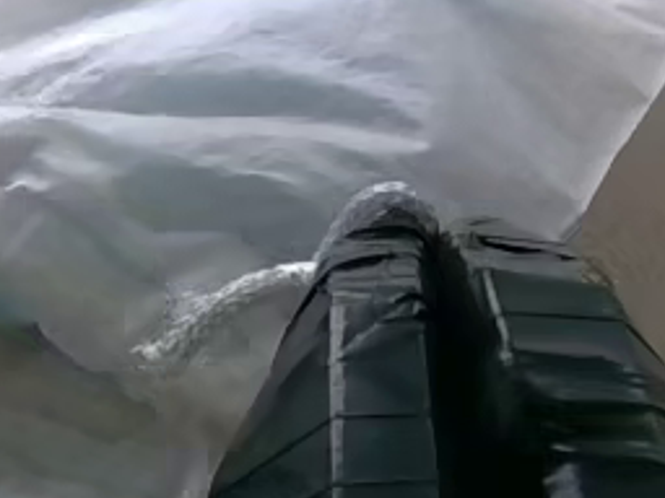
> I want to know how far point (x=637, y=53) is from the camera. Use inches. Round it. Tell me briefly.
Measured from the camera, point (x=637, y=53) is 7 inches away.
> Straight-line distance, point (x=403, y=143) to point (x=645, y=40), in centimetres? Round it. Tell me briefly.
Going straight from point (x=403, y=143) to point (x=645, y=40) covers 6 centimetres.
